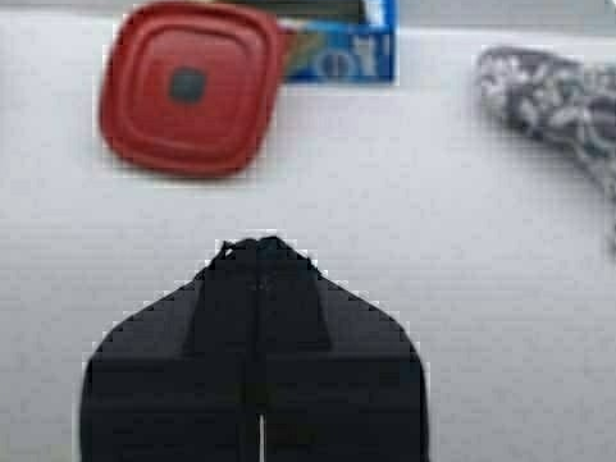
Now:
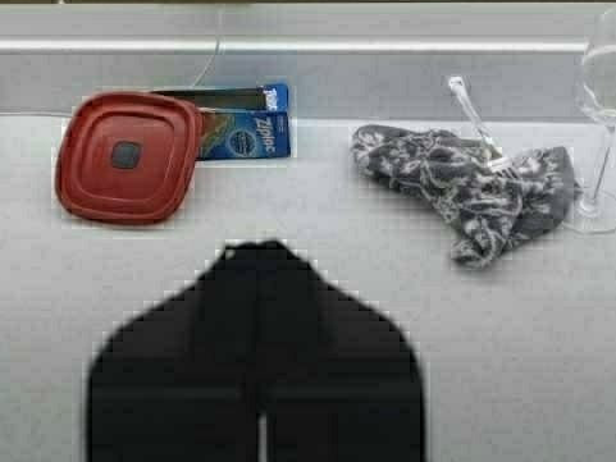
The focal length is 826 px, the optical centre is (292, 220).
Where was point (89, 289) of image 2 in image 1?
[148, 273]
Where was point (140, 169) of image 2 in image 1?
[205, 105]
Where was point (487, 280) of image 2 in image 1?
out of view
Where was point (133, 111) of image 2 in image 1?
[196, 27]
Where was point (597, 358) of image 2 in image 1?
out of view
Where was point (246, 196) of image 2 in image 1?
[341, 140]
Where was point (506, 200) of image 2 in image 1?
out of view
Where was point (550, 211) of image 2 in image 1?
out of view
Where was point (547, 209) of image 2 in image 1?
out of view
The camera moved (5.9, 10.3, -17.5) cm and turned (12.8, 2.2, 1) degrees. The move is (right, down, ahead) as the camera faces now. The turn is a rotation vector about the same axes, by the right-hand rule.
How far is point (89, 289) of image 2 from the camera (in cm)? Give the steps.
Same point in image 1: (148, 273)
Lens distortion: small
Corrected for the turn = (148, 273) rotated by (-12.8, -2.2, -1) degrees = (111, 468)
Disparity in y = 468 − 289 = 179 px
Pixels from centre = 468 − 220 = 248 px
Depth = (focal length × move down − pixels from centre × move ahead) ÷ disparity = (826 × 10.3 − 248 × (-17.5)) ÷ 179 = (8507.8 − (-4340)) ÷ 179 = 12847.8 ÷ 179 = 71.8 cm
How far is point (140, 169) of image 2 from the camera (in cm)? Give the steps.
Same point in image 1: (205, 105)
Lens distortion: small
Corrected for the turn = (205, 105) rotated by (-12.8, -2.2, -1) degrees = (173, 292)
Disparity in y = 292 − 169 = 123 px
Pixels from centre = 292 − 220 = 72 px
Depth = (focal length × move down − pixels from centre × move ahead) ÷ disparity = (826 × 10.3 − 72 × (-17.5)) ÷ 123 = (8507.8 − (-1260)) ÷ 123 = 9767.8 ÷ 123 = 79.4 cm
